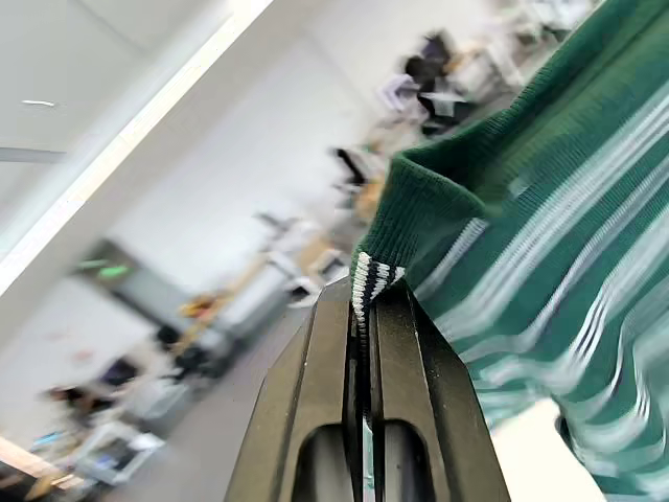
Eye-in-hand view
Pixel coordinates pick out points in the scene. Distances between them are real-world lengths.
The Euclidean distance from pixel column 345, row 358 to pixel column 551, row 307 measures 78 millimetres.
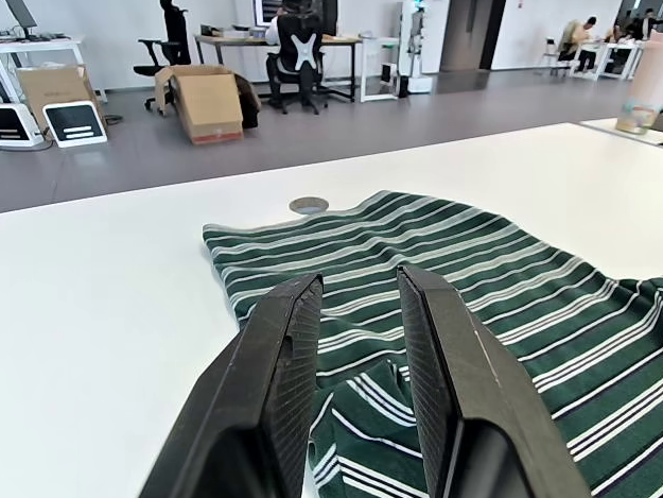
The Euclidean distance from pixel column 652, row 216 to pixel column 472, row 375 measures 547 millimetres.
